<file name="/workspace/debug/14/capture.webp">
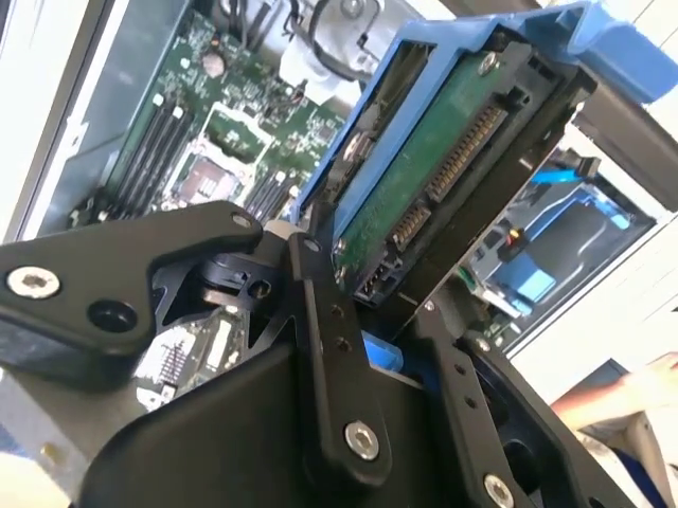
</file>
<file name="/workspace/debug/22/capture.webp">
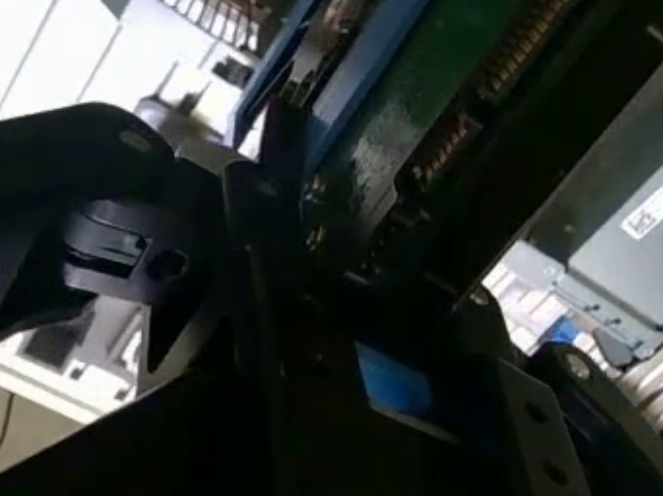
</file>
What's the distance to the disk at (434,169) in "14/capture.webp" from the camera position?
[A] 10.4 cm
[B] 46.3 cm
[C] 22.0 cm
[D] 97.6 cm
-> [A]
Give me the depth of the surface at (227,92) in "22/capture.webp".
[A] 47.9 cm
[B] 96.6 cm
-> [A]
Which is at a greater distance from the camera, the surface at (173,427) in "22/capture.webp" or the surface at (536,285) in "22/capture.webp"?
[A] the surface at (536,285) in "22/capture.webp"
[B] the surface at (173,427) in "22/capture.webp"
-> [A]
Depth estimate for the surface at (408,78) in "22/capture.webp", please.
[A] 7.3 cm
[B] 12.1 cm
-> [B]
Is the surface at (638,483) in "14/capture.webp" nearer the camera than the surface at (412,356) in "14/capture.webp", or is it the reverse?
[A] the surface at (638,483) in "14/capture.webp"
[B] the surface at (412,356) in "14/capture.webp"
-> [B]
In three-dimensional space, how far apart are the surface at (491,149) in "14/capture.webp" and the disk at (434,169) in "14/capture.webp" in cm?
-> 1.4 cm
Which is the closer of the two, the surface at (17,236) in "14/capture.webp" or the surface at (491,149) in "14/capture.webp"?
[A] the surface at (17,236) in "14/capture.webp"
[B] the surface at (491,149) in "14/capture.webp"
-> [B]
